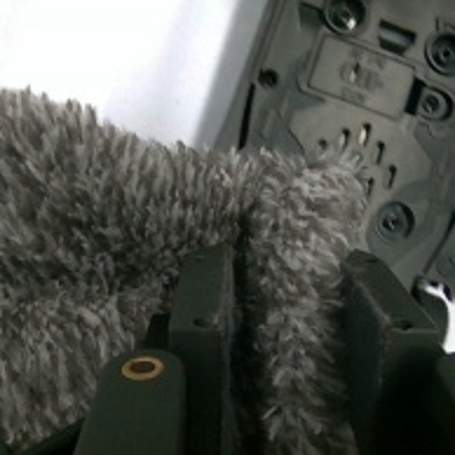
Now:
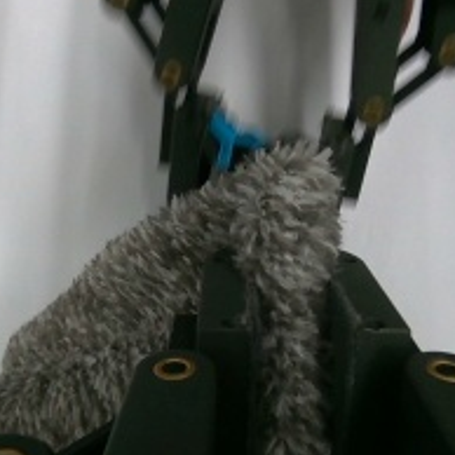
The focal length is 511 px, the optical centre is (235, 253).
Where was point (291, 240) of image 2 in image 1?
moved
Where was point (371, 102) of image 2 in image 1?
moved
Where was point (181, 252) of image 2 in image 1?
moved
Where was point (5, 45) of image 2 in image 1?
out of view
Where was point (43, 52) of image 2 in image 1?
out of view
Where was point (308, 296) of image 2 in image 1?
moved
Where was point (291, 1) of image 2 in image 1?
out of view
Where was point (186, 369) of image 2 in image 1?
on the gripper
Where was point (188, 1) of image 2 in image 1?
moved
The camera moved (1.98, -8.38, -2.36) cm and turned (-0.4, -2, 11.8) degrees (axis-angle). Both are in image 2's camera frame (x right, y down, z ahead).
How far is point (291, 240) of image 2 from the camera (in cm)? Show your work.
Same point in image 1: it moved, so can't triangulate
Depth by eye ≈ 9.3 cm
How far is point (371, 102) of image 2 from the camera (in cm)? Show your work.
Same point in image 1: it moved, so can't triangulate
Depth by eye ≈ 13.1 cm
